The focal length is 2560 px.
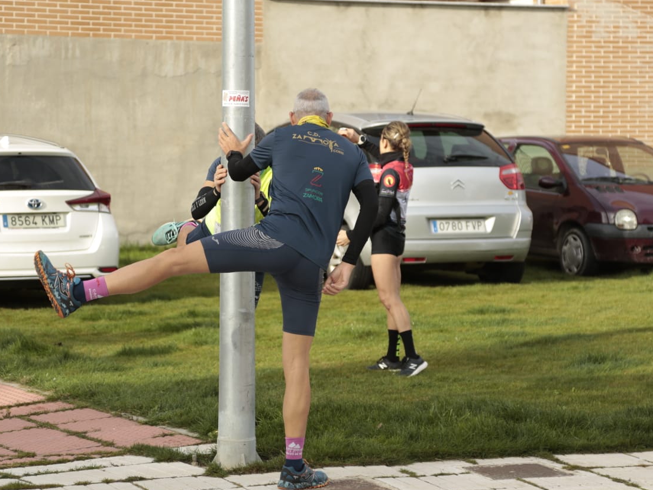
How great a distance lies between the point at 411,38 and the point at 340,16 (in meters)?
1.39

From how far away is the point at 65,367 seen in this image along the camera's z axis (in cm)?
1866

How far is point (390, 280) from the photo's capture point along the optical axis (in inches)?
737

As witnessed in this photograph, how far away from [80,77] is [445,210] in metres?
10.3

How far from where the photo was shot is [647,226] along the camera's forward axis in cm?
3105

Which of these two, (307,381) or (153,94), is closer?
(307,381)

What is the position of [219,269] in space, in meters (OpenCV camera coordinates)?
(-0.49, 0.11, 11.74)

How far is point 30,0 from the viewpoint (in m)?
36.2

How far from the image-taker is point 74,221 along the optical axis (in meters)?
24.8

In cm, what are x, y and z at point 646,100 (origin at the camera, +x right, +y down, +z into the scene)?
(542, -244, 4339)

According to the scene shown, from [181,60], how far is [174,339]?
53.8 ft

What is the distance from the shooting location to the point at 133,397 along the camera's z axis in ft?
52.6

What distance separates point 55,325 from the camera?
77.7 ft

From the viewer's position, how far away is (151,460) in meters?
13.0

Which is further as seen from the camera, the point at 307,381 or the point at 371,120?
the point at 371,120

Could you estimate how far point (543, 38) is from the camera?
4194 cm

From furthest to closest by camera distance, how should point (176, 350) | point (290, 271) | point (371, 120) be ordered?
point (371, 120) > point (176, 350) > point (290, 271)

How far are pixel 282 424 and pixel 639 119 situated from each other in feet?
97.7

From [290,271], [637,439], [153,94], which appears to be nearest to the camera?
[290,271]

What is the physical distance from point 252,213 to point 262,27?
26.0 m

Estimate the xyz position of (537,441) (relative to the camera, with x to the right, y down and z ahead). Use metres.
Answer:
(1.13, 1.06, 13.76)

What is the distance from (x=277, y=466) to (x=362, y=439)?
85cm

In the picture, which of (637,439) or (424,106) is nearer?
(637,439)
